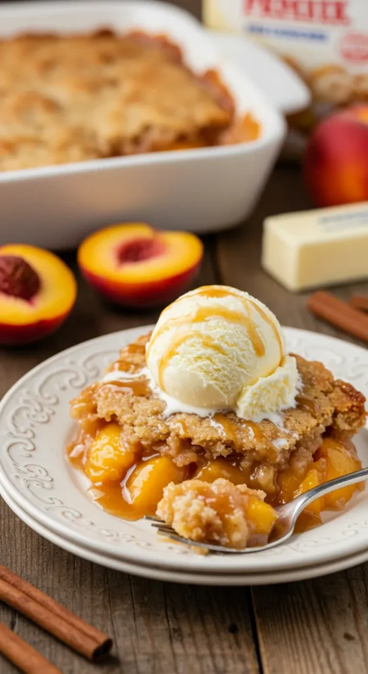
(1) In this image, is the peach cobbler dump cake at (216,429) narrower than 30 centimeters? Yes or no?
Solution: Yes.
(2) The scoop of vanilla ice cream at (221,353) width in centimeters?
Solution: Looks like 6.5 centimeters.
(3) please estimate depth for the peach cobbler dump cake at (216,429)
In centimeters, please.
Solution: Looks like 56.0 centimeters.
